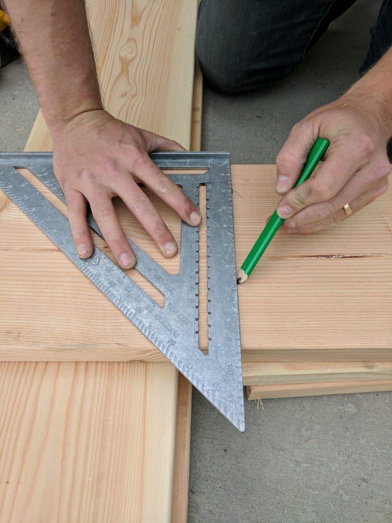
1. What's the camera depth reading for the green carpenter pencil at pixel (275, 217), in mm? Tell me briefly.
522 mm, roughly.
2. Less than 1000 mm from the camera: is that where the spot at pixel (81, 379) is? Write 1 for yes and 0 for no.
1
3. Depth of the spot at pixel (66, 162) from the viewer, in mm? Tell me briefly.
575 mm from the camera.
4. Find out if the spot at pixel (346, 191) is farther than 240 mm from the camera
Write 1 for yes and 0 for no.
1
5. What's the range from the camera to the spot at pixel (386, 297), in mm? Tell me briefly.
The depth is 522 mm.
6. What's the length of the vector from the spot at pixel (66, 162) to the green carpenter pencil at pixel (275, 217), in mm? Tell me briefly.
Somewhere around 242 mm.
